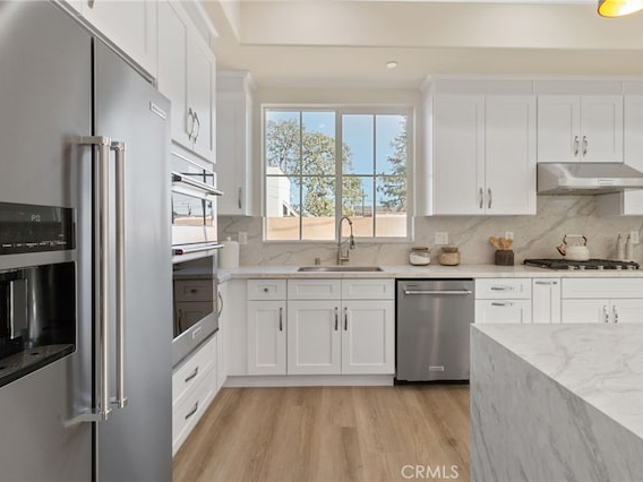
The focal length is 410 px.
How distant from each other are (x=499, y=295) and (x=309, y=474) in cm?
190

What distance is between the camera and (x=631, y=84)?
331 cm

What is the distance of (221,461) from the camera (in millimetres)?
2102

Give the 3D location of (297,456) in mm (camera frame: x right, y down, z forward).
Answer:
(-126, 1126, 2145)

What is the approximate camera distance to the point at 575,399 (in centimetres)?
70

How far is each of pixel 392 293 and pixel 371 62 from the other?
1743mm

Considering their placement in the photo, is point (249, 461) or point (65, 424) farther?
point (249, 461)

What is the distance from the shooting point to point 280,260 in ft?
12.1

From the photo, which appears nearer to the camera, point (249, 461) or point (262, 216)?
point (249, 461)

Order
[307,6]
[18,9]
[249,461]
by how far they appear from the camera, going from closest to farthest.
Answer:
[18,9], [249,461], [307,6]

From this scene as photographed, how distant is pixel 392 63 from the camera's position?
10.2 feet

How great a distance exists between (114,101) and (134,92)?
12 cm

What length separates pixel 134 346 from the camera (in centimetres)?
121

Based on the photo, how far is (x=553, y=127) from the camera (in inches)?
130

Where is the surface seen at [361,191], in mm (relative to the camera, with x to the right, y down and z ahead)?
(371, -452, 3754)

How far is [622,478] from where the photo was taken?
0.58 m

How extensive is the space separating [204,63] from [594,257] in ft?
11.8

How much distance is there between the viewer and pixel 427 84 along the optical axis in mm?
3416

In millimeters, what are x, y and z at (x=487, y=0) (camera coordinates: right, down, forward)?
(1124, -1629, 2748)

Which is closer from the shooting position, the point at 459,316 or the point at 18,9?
the point at 18,9

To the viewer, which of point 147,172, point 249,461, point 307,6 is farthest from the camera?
point 307,6

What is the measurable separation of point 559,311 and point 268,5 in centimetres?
303

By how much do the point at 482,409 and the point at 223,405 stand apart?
2.07 metres
